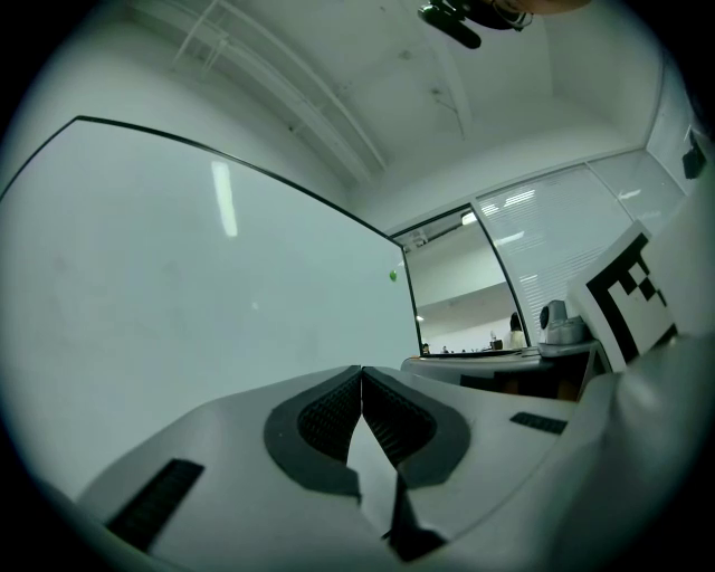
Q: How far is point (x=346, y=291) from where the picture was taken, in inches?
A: roughly 14.9 in
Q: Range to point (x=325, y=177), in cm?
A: roughly 180.5 cm
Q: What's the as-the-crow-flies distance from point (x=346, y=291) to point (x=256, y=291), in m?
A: roughly 0.190 m
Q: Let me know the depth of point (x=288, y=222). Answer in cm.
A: roughly 33.4 cm
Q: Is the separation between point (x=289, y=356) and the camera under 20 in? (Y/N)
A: Y
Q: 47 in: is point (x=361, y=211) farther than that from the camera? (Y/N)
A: Y
